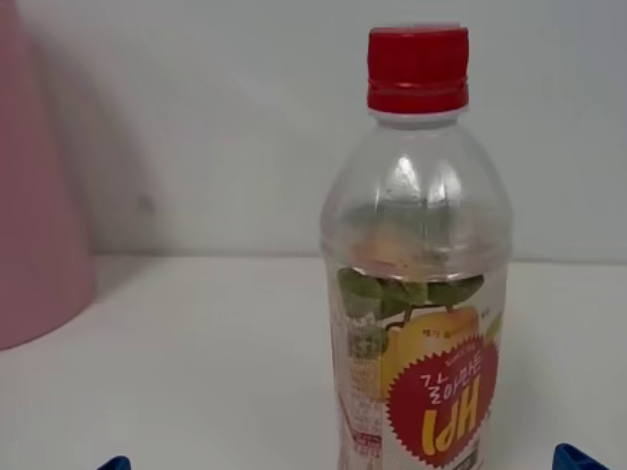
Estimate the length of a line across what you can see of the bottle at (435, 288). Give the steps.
True size ≈ 6.0 cm
Opposite edges: (330, 288), (504, 288)
Size in pixels = 504 − 330 = 174 px
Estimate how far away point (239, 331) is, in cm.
40.5
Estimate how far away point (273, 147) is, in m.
0.459
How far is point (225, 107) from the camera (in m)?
0.448
